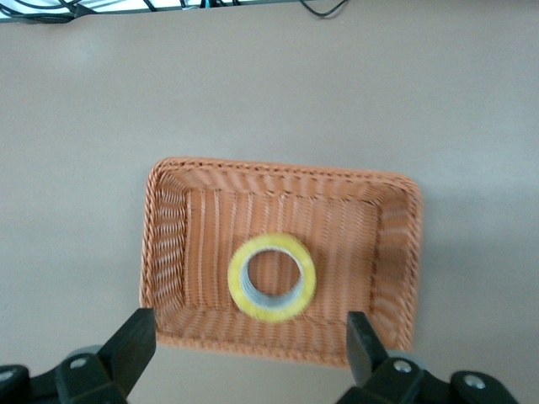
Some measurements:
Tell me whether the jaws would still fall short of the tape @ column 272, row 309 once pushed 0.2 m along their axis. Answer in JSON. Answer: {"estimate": true}
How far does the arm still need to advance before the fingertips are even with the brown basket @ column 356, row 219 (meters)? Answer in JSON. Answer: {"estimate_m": 0.29}
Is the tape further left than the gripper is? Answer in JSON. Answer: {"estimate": false}
